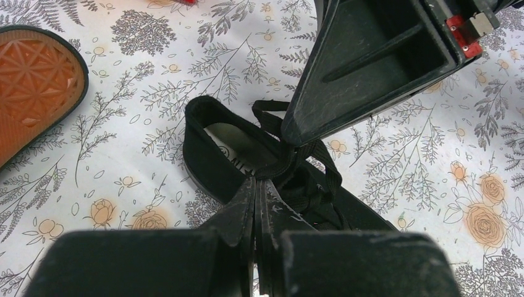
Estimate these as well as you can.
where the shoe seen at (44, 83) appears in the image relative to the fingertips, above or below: Above
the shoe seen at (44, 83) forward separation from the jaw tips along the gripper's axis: 80 mm
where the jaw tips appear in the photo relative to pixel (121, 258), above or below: Above
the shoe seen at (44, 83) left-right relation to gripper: Left
